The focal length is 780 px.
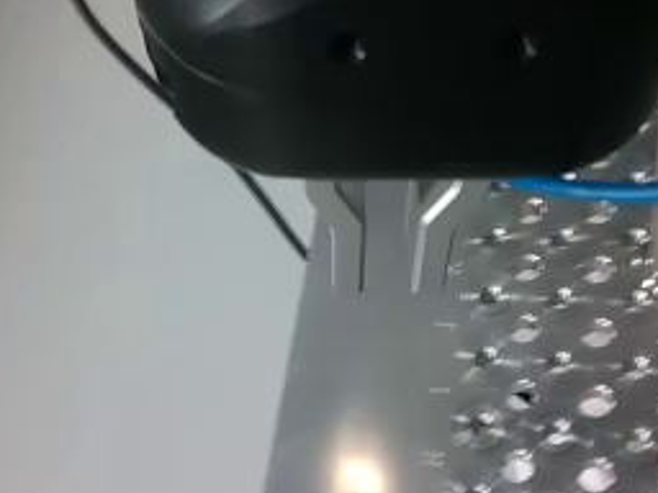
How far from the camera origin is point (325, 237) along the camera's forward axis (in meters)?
0.264

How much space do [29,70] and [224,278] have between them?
64.7 centimetres

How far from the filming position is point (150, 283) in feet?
3.683

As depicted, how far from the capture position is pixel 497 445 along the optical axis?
21.7cm

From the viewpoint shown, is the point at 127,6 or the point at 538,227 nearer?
the point at 538,227

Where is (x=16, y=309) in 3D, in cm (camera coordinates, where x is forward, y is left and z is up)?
(118.0, 47.2, -9.5)

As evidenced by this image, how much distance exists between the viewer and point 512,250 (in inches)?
9.56

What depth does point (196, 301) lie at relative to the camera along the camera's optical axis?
1.084 m

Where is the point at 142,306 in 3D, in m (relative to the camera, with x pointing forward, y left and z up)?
(1.109, 0.265, -0.086)

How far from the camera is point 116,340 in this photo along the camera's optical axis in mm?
1096

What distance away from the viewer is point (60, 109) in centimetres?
136.1

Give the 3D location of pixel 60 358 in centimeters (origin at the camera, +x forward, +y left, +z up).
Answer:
(111.3, 38.3, -15.9)

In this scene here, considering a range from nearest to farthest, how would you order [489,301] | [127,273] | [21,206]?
[489,301]
[127,273]
[21,206]

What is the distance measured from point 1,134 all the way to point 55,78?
0.138m

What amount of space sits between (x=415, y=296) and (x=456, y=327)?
1.7 centimetres

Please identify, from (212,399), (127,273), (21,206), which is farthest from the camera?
(21,206)

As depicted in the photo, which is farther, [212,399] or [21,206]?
[21,206]

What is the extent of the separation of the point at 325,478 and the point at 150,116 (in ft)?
3.707

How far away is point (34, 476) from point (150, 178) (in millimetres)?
464

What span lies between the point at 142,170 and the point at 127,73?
221 millimetres

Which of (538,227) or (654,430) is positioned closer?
(654,430)

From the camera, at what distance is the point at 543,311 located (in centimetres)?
23.1

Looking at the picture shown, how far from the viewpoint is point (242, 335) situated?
103.5 cm
